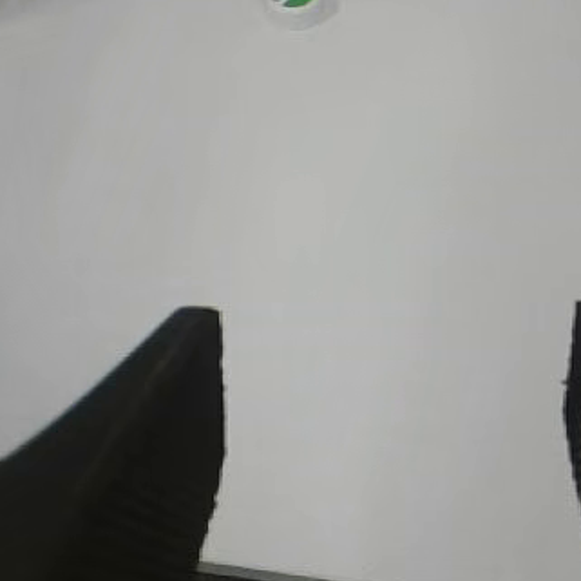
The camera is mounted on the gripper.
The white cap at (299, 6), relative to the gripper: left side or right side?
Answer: left
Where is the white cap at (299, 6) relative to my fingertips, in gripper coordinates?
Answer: 0.047 metres to the left, 0.035 metres down, 0.368 metres forward
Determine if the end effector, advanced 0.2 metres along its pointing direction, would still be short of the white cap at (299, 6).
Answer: yes
